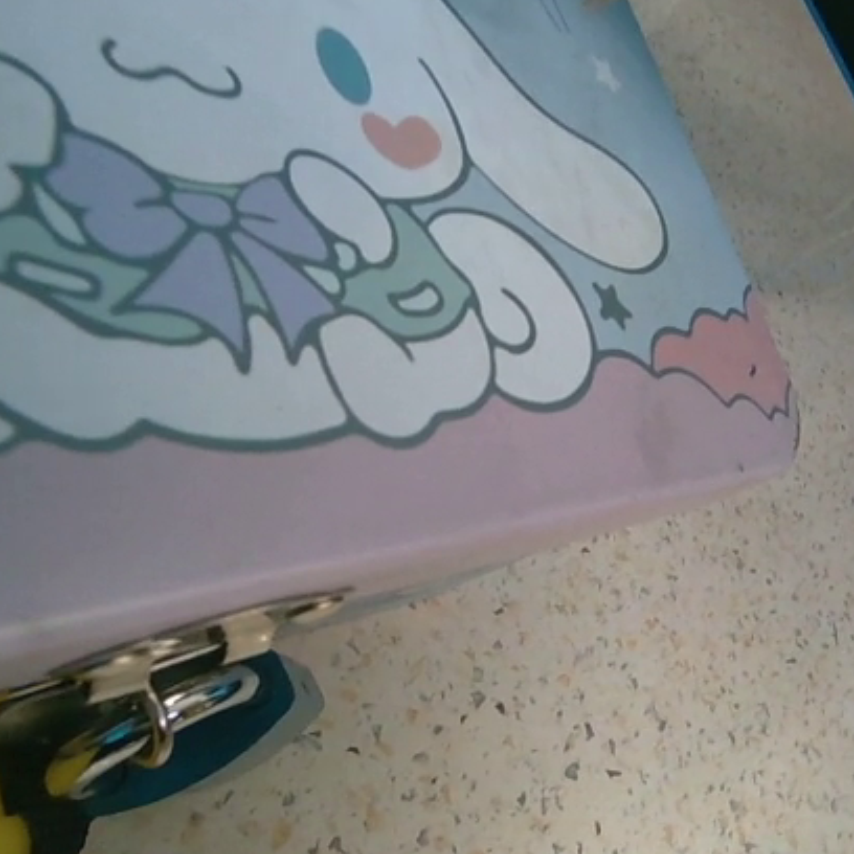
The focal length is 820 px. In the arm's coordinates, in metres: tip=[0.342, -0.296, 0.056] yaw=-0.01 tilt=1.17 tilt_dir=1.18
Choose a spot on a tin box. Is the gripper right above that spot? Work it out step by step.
Tin box: pixel (243, 262)
Spot straight below the gripper: (290, 793)
Gap right in the picture ≈ -0.048 m
Gap up in the picture ≈ 0.023 m
Picture right, in the arm's axes = (cos(yaw), sin(yaw)) = (cos(-0.01), sin(-0.01)) = (1.000, -0.010)
Picture up, in the arm's axes = (-sin(yaw), cos(yaw)) = (0.010, 1.000)
Move = gap right × picture right + gap up × picture up = -0.048 × (1.000, -0.010) + 0.023 × (0.010, 1.000) = (-0.048, 0.023) m
Target = tip + move = (0.342, -0.296) + (-0.048, 0.023) = (0.294, -0.273) m
Distance to move = √((-0.048)² + 0.023²) = 0.053 m
Lined up (within 0.02 m)? 0.053 ≥ 0.02, so no
